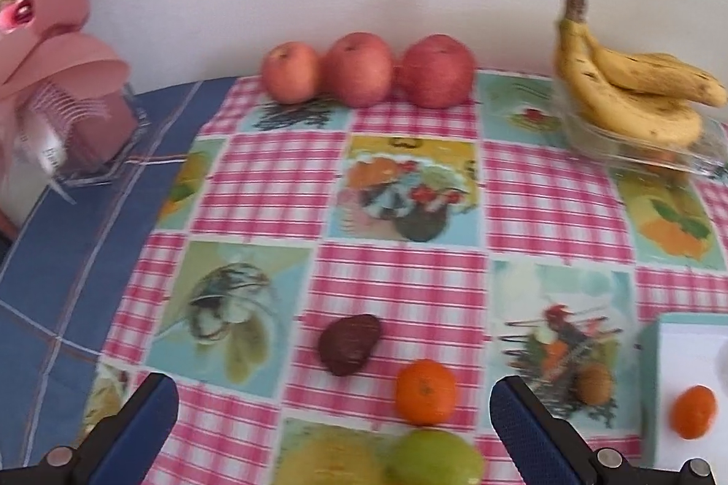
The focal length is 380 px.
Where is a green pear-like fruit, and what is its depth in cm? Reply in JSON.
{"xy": [436, 464], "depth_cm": 16.8}
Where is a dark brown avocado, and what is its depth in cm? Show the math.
Location: (349, 344)
Edges: (331, 374), (361, 314)
Apparent size = sqrt((361 - 331)^2 + (374 - 314)^2) = 67 px
True size ≈ 4.1 cm
Depth = focal length * true size / apparent size = 380 * 4.1 / 67 = 23.3 cm
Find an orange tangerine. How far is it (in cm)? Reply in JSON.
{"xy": [426, 392], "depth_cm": 19.1}
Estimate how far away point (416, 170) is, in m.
0.301
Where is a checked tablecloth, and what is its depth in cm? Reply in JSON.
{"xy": [405, 276], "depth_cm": 26.0}
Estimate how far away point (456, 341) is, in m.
0.231
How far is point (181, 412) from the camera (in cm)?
24.0
